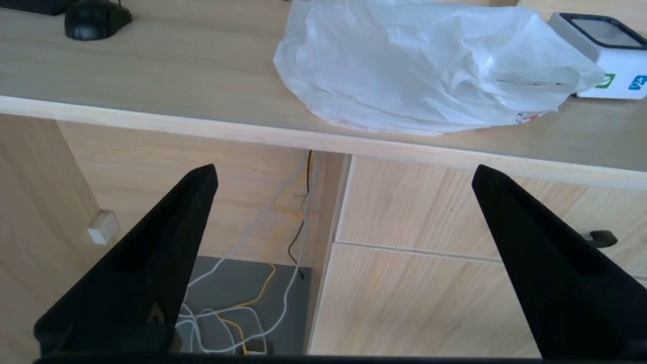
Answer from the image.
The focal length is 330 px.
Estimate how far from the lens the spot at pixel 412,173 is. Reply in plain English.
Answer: Looking through the camera, the spot at pixel 412,173 is about 0.299 metres away.
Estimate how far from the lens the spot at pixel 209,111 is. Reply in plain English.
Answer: Looking through the camera, the spot at pixel 209,111 is about 0.277 metres away.
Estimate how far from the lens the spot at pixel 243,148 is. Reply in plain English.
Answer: Looking through the camera, the spot at pixel 243,148 is about 0.873 metres away.
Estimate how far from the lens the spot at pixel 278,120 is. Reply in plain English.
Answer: Looking through the camera, the spot at pixel 278,120 is about 0.278 metres away.
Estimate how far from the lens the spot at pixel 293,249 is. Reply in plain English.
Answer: Looking through the camera, the spot at pixel 293,249 is about 1.144 metres away.
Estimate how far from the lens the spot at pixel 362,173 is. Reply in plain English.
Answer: Looking through the camera, the spot at pixel 362,173 is about 0.302 metres away.
